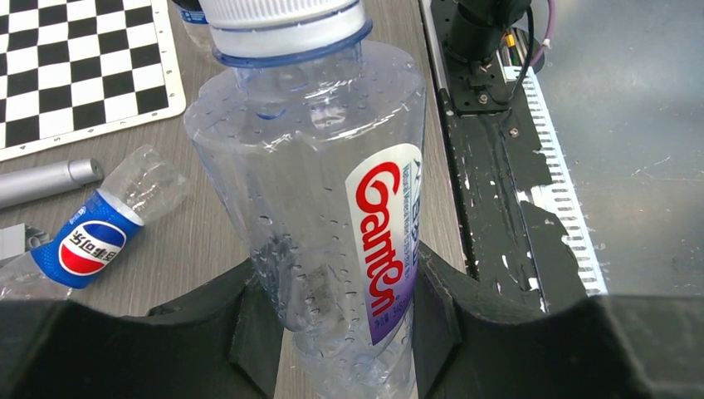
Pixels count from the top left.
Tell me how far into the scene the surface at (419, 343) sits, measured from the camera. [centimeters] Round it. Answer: Roughly 11 cm.
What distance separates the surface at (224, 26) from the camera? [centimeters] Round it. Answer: Roughly 6 cm.
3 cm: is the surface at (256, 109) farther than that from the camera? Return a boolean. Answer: True
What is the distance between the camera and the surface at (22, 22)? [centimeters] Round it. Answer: Roughly 48 cm.
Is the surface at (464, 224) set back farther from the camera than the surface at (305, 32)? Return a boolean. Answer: True
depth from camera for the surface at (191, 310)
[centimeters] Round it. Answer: Roughly 7 cm.
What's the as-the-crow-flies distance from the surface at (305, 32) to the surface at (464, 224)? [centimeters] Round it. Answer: Roughly 35 cm.
